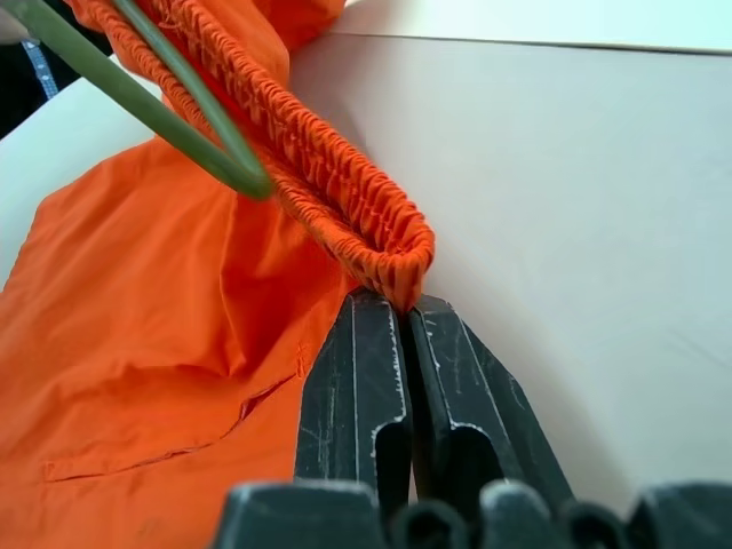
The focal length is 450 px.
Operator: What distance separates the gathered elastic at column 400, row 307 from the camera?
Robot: ~3.1 inches
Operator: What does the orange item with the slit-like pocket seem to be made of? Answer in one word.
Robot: Fabric
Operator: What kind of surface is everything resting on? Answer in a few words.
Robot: A plain, pale, flat surface.
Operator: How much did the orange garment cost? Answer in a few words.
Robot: Can't tell from the photo.
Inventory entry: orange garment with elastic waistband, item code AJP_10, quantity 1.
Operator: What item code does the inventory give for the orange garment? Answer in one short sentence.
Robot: The item code is AJP_10.
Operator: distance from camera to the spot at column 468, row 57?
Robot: ~10.1 inches
